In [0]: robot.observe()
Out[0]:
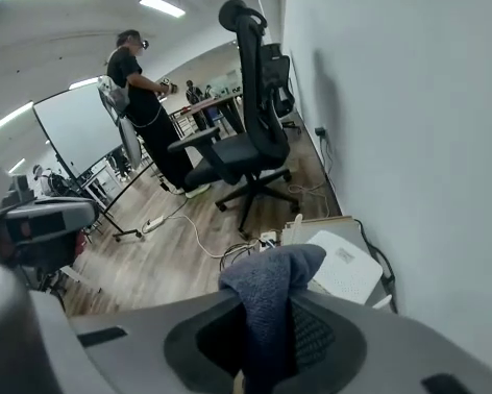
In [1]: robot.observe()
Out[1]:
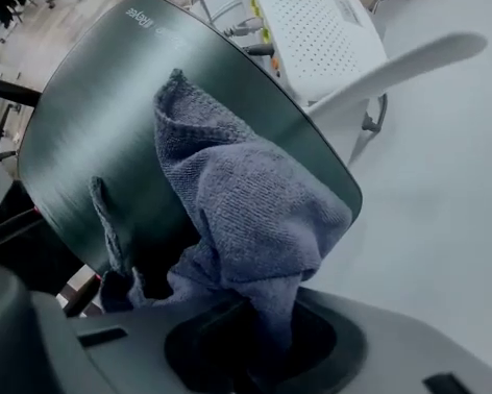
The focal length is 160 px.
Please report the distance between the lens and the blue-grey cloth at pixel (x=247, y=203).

0.081 m.

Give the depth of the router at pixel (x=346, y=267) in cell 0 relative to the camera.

0.270 m.

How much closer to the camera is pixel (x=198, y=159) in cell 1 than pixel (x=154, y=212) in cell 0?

1.744 m.

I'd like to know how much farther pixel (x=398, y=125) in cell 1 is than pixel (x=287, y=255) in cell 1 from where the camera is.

0.059 m.

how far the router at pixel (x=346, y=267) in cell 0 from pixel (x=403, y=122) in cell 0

0.308 m.

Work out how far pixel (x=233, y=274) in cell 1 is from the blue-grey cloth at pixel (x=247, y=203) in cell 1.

0.042 m.

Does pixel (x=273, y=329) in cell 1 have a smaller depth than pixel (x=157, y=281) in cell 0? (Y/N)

Y.

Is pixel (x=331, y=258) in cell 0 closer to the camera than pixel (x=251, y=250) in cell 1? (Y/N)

N.

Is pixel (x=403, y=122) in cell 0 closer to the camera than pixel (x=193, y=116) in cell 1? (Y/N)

N.

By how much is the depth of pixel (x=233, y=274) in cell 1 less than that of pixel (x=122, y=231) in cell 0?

1.601 m.

